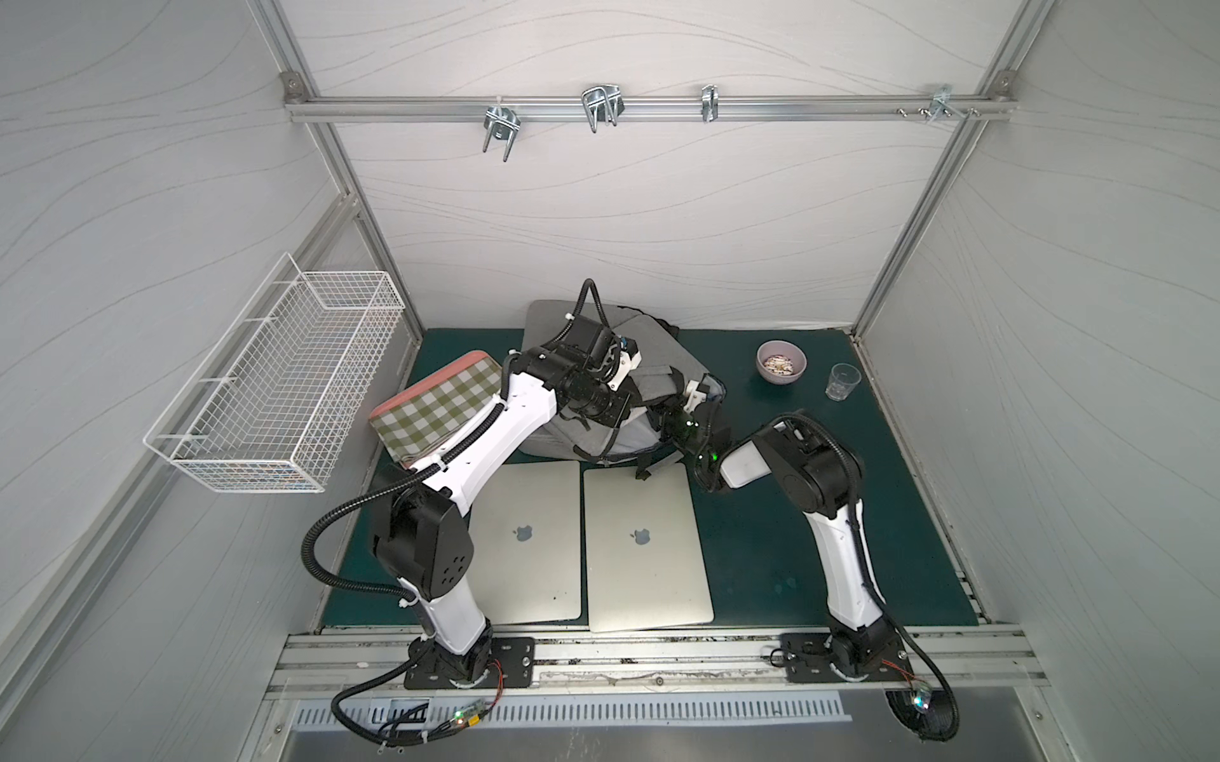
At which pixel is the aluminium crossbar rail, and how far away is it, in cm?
(293, 109), 78.3 cm
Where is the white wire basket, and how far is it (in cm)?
(272, 405), 69.7 cm
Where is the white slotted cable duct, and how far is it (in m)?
(568, 712), 0.718 m
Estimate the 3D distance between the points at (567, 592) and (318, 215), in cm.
83.6
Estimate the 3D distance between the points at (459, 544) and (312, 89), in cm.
82.5
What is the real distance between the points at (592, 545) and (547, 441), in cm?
22.0
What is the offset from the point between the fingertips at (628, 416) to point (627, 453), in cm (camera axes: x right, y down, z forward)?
-0.1, 8.0, 8.7
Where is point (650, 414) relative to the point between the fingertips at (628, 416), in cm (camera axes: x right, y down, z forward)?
4.6, 0.8, 12.3
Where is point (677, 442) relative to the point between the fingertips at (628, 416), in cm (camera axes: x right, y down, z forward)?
9.6, 5.9, 8.0
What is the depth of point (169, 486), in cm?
54.4
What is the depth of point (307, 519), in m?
0.821
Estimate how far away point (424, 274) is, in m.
1.118
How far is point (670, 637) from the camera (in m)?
0.788
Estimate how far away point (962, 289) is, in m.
0.916
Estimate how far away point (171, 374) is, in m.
0.580
